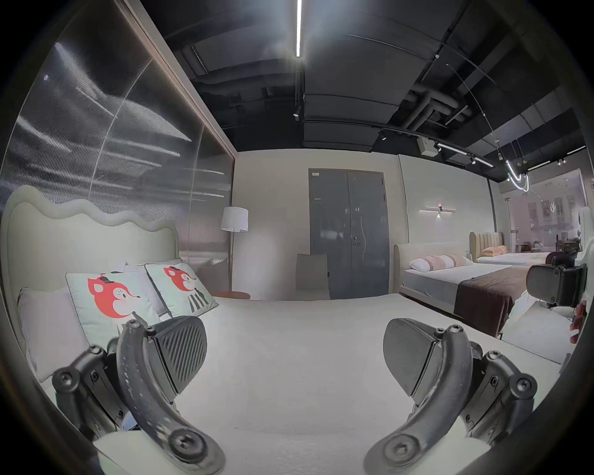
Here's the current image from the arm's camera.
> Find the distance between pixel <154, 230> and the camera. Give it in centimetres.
around 109.7 centimetres
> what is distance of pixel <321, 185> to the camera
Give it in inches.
around 117.3 inches
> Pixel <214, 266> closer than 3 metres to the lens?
yes
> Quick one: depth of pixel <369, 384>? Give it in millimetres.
around 375 millimetres
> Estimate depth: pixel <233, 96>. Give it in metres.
around 2.472 metres
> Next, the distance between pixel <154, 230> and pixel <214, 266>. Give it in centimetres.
around 127.5 centimetres
